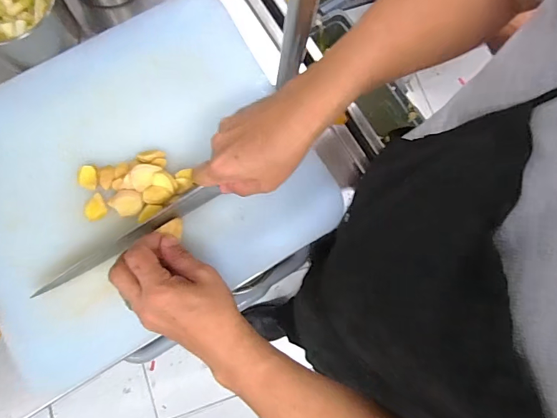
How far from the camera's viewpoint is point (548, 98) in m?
0.210

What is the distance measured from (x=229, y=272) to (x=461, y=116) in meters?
0.267

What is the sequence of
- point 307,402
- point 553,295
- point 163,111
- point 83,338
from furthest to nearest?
point 163,111
point 83,338
point 307,402
point 553,295

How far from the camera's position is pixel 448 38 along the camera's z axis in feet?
1.111

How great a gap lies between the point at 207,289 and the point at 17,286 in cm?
22.2

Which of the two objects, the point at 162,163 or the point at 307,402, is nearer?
the point at 307,402

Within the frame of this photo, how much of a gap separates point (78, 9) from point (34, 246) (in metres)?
0.322

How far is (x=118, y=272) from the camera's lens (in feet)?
1.147

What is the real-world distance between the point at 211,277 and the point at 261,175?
0.346 ft

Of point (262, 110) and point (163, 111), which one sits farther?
point (163, 111)

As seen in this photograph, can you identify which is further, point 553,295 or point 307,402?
point 307,402

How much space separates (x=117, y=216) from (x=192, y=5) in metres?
0.273

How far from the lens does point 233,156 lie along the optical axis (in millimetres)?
350

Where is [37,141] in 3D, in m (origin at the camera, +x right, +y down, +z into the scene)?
(-0.272, -0.076, 0.421)

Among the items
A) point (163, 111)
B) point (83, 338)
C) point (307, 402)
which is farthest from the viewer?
point (163, 111)

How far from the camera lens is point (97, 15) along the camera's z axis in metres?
0.507

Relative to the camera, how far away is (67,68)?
17.20 inches

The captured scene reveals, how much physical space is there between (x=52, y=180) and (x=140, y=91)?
142 millimetres

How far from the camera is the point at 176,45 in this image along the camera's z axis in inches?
18.02

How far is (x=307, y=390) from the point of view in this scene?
0.329 metres

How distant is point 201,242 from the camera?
1.397ft

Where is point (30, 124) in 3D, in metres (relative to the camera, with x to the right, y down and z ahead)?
(-0.281, -0.096, 0.420)

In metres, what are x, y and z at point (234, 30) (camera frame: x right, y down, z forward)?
(-0.054, -0.217, 0.467)
